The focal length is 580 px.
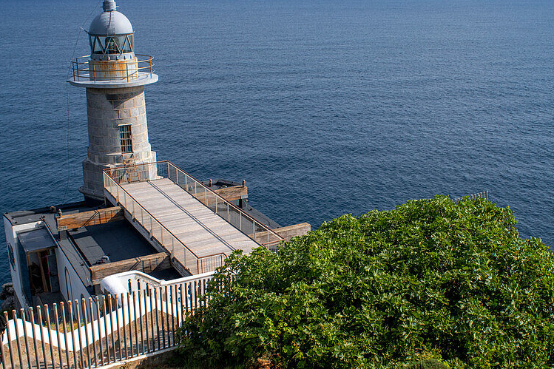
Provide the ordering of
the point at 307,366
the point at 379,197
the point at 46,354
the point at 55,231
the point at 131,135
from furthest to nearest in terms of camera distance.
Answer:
the point at 379,197 > the point at 131,135 > the point at 55,231 > the point at 46,354 > the point at 307,366

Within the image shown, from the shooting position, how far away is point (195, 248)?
24957 millimetres

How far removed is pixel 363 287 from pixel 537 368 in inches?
187

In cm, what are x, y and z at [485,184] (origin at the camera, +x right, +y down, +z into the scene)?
(2261, 0, 6114)

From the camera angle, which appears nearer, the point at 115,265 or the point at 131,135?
the point at 115,265

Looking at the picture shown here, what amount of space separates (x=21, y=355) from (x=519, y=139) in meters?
73.0

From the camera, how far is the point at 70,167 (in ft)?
224

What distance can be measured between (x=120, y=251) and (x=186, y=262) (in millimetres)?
5076

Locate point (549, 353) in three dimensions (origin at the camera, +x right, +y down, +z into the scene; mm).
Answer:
(7131, 4422, 14655)

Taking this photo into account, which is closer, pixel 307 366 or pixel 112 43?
pixel 307 366

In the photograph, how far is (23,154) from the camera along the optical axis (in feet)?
237

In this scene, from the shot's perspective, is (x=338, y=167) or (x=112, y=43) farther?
(x=338, y=167)

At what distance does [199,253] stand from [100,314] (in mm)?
6616

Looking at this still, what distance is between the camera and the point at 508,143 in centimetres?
7430

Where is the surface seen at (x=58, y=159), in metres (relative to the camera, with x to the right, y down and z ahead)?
(-25.96, -3.00, 70.81)

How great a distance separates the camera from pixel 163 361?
58.4ft

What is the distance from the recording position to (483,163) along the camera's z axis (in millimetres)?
67180

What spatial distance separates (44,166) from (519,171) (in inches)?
2145

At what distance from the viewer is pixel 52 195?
60.3 m

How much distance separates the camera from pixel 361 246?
16.8m

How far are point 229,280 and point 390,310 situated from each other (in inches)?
230

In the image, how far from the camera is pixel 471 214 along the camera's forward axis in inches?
714

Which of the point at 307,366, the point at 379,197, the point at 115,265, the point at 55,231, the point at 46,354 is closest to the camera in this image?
the point at 307,366
